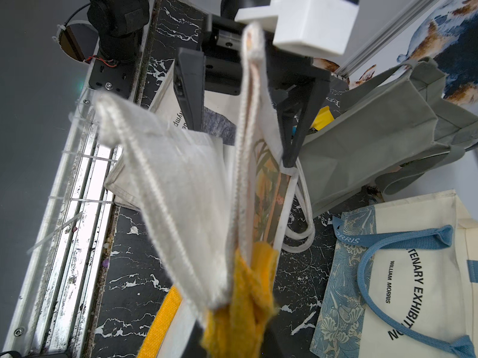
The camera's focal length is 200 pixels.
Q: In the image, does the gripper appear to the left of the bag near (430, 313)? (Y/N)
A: Y.
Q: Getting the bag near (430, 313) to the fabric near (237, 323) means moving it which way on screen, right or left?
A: Left.
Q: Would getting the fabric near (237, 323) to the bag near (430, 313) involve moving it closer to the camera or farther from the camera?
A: Farther.
